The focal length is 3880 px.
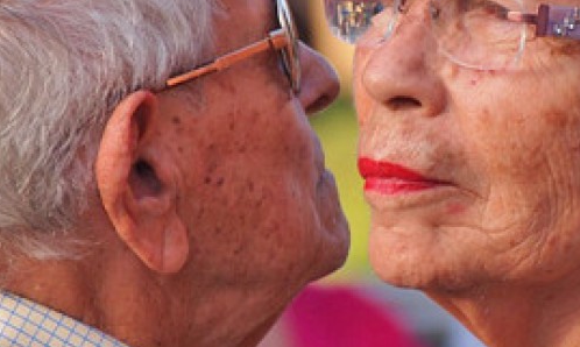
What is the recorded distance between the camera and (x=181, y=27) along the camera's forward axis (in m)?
5.19

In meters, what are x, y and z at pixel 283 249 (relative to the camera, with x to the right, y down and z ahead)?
(-0.01, 0.11, 5.45)

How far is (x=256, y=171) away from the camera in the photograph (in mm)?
5407

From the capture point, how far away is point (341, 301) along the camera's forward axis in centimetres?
949

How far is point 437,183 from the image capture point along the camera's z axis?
510 cm

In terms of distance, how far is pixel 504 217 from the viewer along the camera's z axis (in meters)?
5.03

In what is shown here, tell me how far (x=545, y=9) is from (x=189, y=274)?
0.69m

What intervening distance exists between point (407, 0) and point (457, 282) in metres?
0.40

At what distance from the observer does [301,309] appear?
9.30m

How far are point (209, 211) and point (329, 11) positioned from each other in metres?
0.48

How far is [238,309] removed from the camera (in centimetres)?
547

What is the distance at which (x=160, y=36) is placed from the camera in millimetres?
5140

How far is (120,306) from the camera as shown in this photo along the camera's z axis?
5193 millimetres

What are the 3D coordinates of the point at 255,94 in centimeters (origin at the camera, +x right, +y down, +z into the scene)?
(-5, -11, 542)

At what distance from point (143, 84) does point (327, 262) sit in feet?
2.02

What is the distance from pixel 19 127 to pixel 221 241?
54cm

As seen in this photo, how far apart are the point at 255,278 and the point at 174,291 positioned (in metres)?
0.18

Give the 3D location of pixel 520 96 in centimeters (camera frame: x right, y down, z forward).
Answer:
(30, -10, 501)
